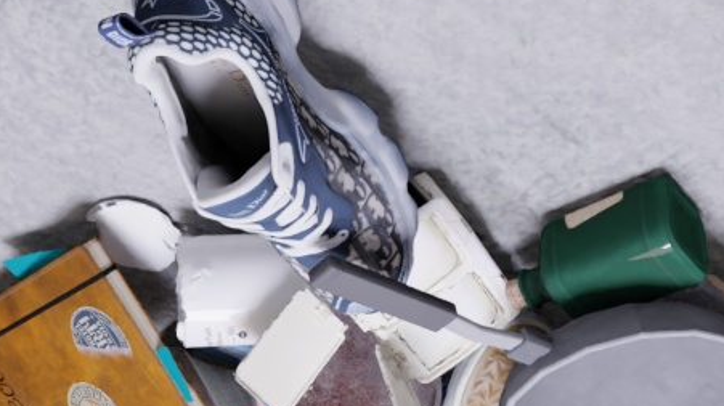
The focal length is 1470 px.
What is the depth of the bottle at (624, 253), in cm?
96.5
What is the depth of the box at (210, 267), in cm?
101.2
